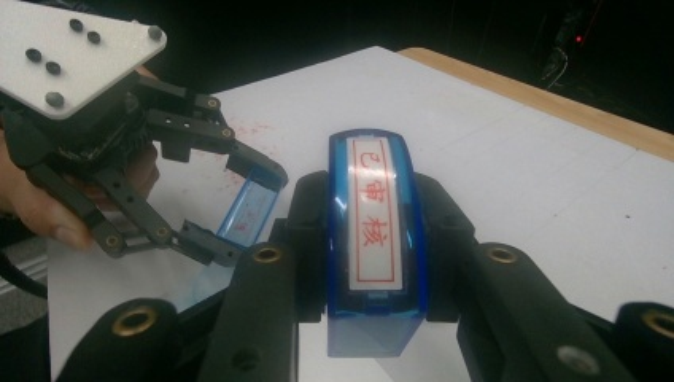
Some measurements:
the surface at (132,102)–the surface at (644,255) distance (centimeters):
34.6
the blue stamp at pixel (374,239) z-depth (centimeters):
8.0
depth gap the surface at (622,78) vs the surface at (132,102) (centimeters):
128.1
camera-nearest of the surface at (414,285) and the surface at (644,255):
surface at (414,285)
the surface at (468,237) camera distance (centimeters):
7.6
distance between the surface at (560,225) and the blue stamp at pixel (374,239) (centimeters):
25.0
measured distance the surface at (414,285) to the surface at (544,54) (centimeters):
188.8
